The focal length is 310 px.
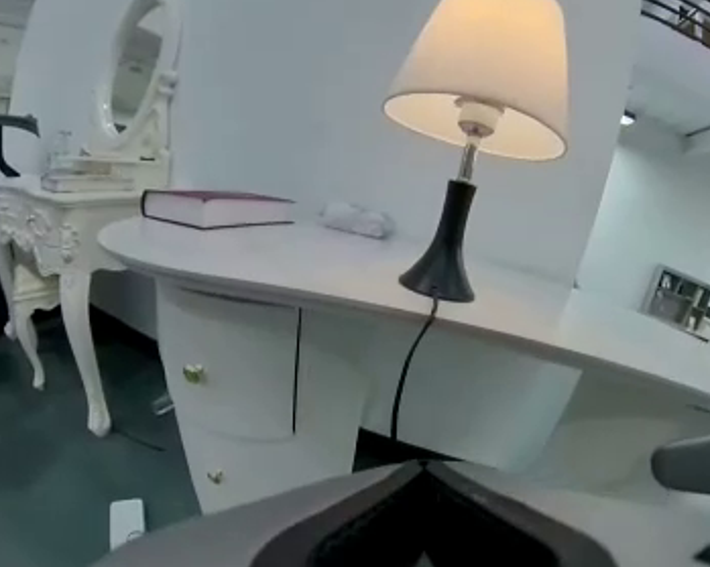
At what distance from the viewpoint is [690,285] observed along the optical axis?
2.349 m

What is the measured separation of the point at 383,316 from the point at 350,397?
0.310m

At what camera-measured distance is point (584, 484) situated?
35.2 cm

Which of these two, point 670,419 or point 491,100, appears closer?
point 491,100

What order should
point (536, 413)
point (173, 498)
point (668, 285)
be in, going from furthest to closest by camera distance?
point (668, 285) > point (536, 413) > point (173, 498)

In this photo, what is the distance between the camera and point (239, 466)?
479mm

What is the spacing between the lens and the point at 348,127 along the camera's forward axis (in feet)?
2.660

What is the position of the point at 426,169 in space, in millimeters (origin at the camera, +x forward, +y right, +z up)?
(760, 175, 297)

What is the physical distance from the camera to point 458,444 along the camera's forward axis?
90.1 centimetres

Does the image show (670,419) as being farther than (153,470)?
No

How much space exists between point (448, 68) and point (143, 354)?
1649 mm

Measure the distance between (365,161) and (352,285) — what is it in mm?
578

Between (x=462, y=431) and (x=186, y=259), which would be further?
(x=462, y=431)

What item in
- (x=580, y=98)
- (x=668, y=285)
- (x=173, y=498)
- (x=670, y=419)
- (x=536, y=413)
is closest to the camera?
(x=670, y=419)

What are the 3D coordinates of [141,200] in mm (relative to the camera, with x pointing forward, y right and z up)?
(548, -410, 163)

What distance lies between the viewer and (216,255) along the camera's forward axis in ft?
1.215

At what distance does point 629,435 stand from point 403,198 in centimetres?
71.6

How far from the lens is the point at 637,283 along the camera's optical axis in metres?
2.630

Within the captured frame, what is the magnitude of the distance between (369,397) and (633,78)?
3304mm

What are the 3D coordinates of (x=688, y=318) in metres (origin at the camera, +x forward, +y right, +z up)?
(2.389, 3.973, -0.324)

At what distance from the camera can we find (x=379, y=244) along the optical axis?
650 millimetres

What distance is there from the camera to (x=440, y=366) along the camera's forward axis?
86.1 cm

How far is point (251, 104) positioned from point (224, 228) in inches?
23.52
